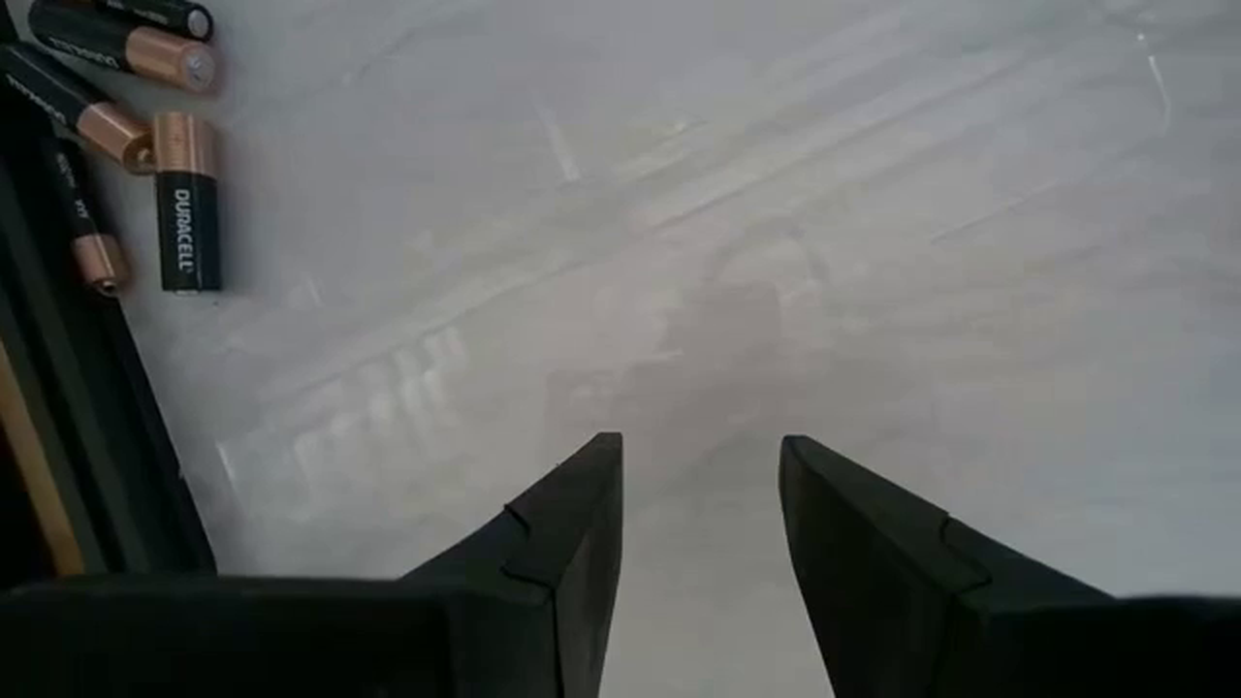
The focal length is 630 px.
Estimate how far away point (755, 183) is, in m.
0.161
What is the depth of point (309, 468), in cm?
18.4
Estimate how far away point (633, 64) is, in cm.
16.4
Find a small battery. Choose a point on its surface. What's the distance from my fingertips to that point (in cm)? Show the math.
Where the fingertips would meet: at (684, 466), depth: about 11.0 cm
Small battery: at (187, 196), depth: about 17.3 cm
Ahead = object depth - fingertip depth = 17.3 - 11.0 = 6.3 cm
Right of the fingertips: about -13.2 cm
Down from the fingertips: about -6.3 cm
Straight-line distance = sqrt(ahead^2 + right^2 + down^2) = sqrt(6.3^2 + (-13.2)^2 + (-6.3)^2) = 15.9 cm
